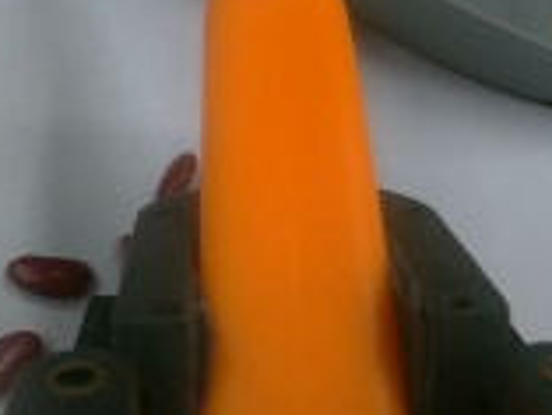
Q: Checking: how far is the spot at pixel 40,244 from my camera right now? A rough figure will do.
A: Close to 16 cm.
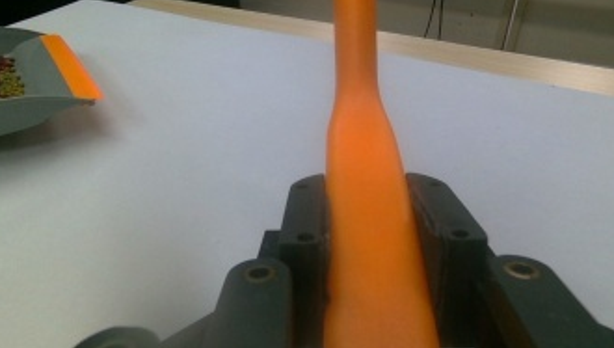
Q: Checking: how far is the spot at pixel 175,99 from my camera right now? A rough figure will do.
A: Close to 34 cm.
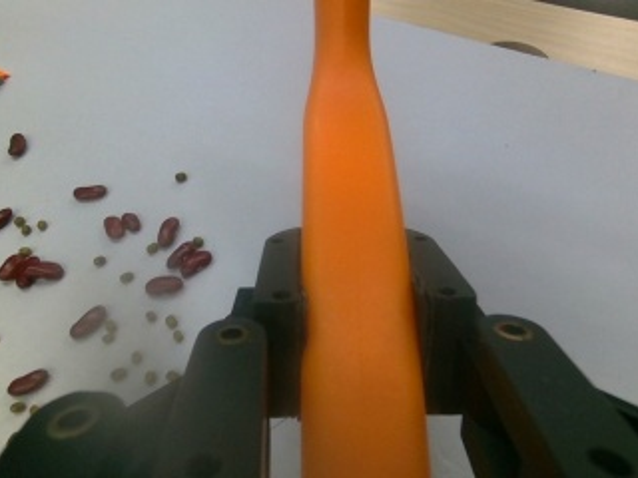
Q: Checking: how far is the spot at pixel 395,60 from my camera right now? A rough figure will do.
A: Close to 27 cm.
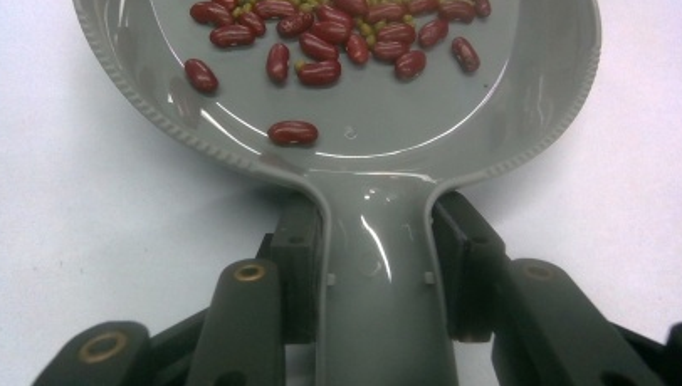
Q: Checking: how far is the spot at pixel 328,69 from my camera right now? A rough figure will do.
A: Close to 12 cm.
